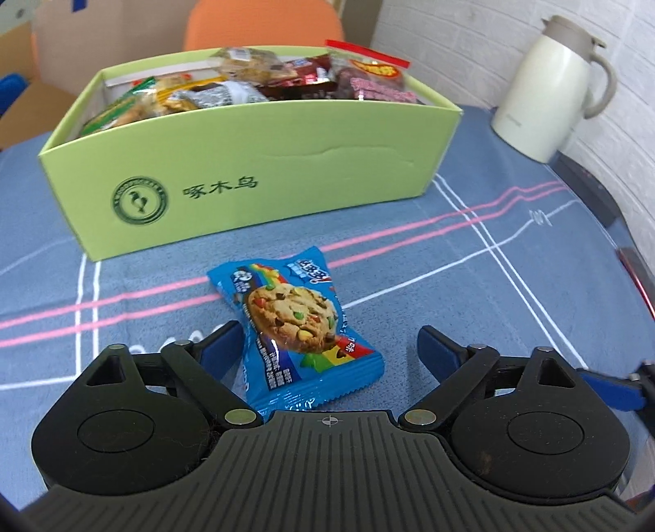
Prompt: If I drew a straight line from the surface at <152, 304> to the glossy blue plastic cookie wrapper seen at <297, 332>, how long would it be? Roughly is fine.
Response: Approximately 9 cm

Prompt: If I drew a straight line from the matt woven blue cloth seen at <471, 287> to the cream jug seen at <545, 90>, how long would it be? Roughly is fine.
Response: Approximately 39 cm

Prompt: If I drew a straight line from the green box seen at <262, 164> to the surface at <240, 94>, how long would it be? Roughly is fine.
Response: Approximately 5 cm

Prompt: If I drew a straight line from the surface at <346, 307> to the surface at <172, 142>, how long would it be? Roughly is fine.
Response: Approximately 14 cm

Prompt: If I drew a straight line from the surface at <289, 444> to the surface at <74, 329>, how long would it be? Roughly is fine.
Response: Approximately 17 cm

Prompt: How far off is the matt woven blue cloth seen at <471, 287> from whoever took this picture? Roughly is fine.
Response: Approximately 21 cm

